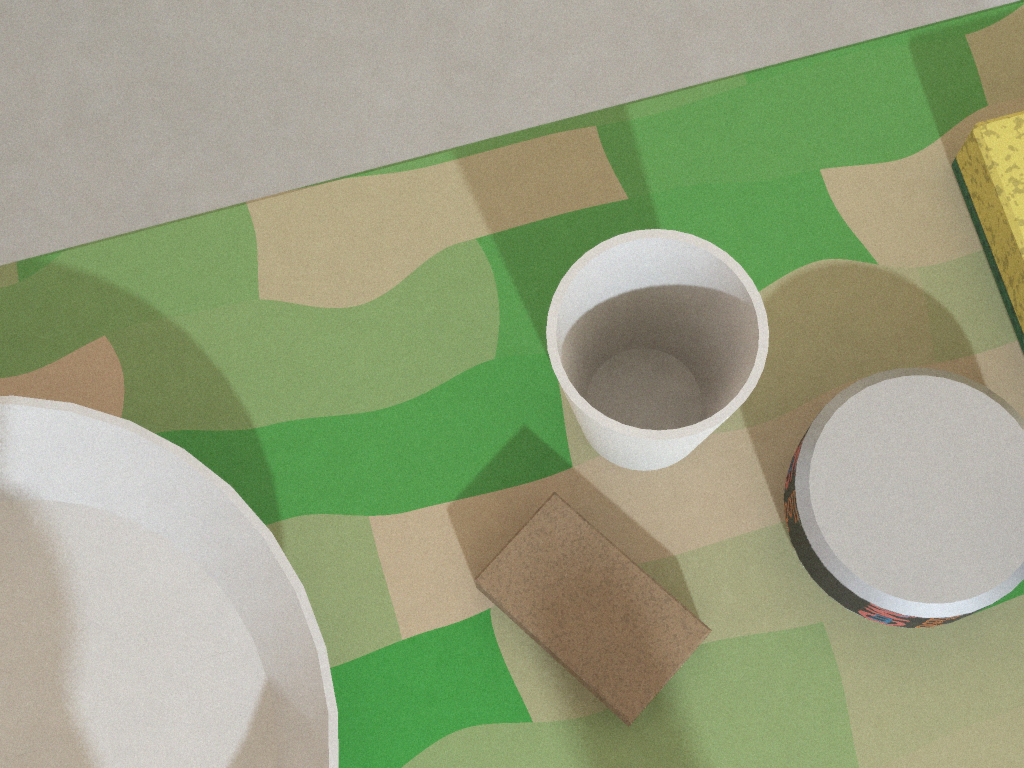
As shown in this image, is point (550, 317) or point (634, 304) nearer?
point (550, 317)

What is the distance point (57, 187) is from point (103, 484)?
94.5cm

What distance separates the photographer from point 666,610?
0.49 meters

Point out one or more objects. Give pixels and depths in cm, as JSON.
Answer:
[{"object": "cup", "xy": [655, 344], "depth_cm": 53.2}]

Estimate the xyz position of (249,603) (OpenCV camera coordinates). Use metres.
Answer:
(-0.090, 0.075, 0.504)

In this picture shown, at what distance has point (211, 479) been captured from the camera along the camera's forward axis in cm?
48.5

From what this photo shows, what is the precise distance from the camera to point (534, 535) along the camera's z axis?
0.50 meters

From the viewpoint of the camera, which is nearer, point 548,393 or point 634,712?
point 634,712

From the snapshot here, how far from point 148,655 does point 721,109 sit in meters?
0.29

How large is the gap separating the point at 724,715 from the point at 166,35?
3.638 ft

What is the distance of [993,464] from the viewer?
1.601ft

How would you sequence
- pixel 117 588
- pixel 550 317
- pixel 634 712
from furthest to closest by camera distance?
pixel 117 588
pixel 634 712
pixel 550 317

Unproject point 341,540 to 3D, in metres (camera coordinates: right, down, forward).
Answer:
(-0.061, 0.056, 0.524)

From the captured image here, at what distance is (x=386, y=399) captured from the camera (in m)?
0.54

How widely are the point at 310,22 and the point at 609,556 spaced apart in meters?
1.04

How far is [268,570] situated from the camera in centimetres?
48.5

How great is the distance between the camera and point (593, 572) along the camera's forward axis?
1.632 ft

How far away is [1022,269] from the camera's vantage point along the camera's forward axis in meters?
0.51
